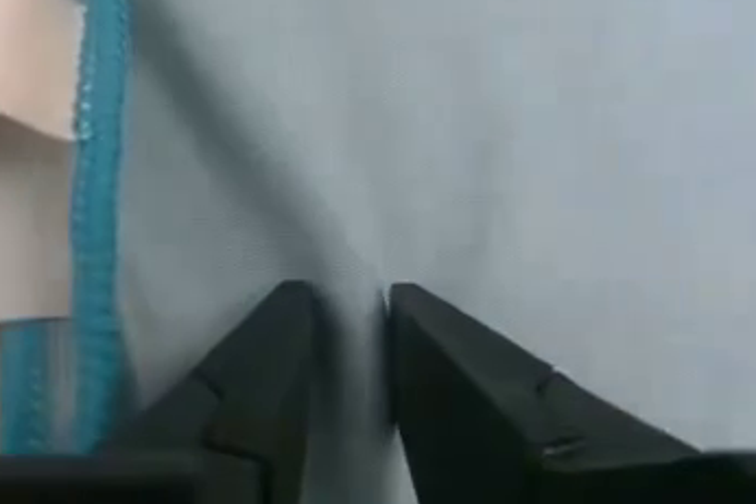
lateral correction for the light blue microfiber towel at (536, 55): right
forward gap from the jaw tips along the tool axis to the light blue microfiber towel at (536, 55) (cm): 3.9
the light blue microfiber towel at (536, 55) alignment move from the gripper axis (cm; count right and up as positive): (3.8, 3.2)
